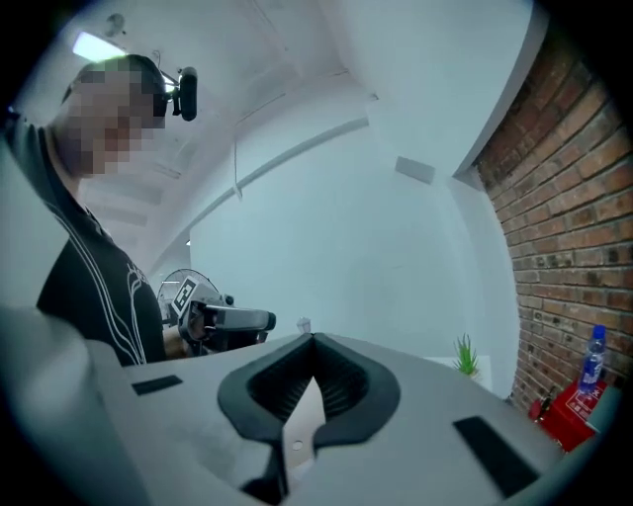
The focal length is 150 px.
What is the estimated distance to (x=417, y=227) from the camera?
0.71 metres

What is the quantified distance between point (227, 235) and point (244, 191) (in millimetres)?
424

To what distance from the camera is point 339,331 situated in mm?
816

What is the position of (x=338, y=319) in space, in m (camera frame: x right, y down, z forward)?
(0.121, 0.380, 0.825)

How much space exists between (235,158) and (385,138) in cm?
135.6

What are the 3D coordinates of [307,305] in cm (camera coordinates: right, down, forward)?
(-6.7, 32.0, 90.0)

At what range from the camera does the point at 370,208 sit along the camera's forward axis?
81.6cm

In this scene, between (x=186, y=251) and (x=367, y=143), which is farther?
(x=186, y=251)

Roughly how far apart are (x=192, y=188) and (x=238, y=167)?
0.96 metres

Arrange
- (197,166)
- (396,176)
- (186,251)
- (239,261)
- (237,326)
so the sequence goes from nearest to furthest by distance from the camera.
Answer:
(237,326) → (396,176) → (239,261) → (197,166) → (186,251)

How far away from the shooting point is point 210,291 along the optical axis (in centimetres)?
21.9

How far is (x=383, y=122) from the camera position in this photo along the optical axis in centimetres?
78.5

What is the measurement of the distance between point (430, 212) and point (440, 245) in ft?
0.61

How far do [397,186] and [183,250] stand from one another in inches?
112.44

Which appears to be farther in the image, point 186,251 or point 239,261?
point 186,251

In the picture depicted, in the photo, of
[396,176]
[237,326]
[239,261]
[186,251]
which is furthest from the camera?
[186,251]

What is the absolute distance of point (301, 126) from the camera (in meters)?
1.00

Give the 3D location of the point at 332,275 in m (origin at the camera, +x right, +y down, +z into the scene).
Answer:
(0.087, 0.121, 0.862)

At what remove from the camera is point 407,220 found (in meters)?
0.74

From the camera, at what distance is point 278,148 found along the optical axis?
1051 mm

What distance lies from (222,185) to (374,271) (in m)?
1.56

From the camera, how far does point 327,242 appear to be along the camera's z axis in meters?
0.89

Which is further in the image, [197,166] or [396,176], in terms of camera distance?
[197,166]
